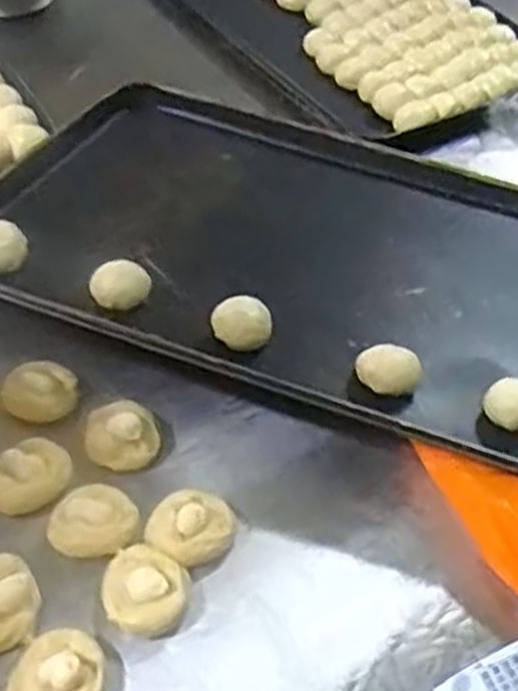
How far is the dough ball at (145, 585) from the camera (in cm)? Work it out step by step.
Edge pixels: (144, 543), (144, 637)
Physical size ≈ 6.7 cm
Apparent size = 637 - 543 = 94 px
Focal length ≈ 800 px
Distance from the camera = focal length * physical size / apparent size = 800 * 6.7 / 94 = 57.0 cm
